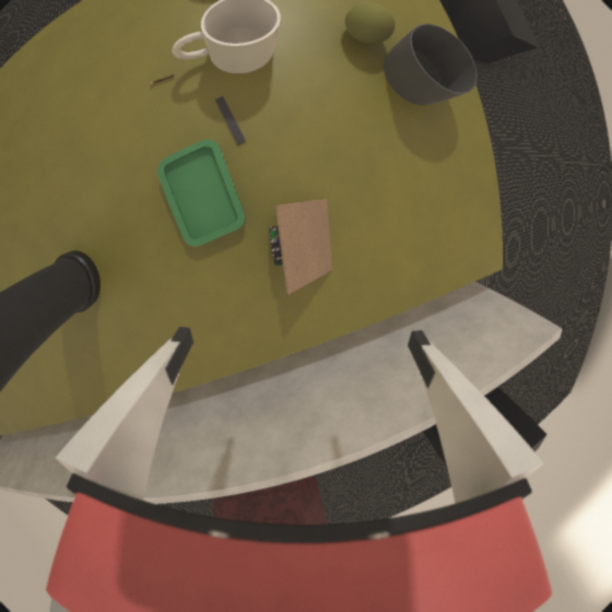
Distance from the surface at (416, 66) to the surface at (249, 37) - 0.212 m
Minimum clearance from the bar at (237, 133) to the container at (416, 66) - 0.218 m
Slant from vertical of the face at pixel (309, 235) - 47 deg
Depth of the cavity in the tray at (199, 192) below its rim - 0.009 m
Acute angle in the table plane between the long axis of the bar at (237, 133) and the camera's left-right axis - 65 deg
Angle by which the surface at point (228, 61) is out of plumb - 1 deg
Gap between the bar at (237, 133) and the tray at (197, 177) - 0.021 m
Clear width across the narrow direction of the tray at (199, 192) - 0.064 m
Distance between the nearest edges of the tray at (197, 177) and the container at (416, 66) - 0.249 m
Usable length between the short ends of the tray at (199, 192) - 0.102 m
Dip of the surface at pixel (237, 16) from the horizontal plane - 89 deg
